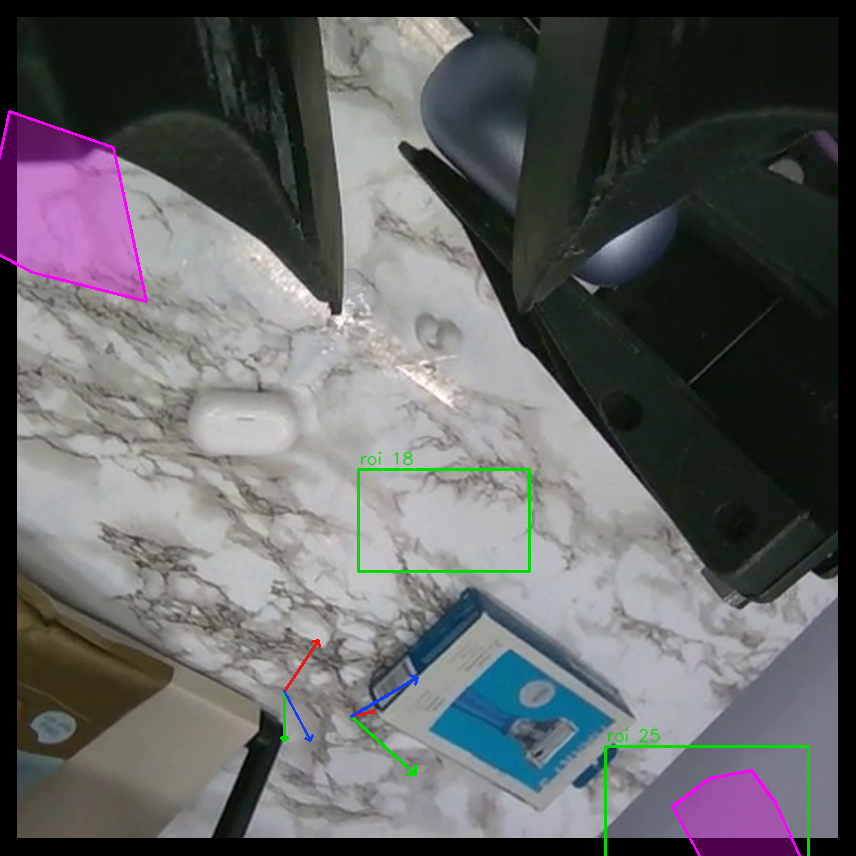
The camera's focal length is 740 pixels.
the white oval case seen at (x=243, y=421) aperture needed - 3.9 cm
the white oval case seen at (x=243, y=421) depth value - 44.3 cm
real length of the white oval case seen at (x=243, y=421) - 6.5 cm
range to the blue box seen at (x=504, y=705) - 56.1 cm
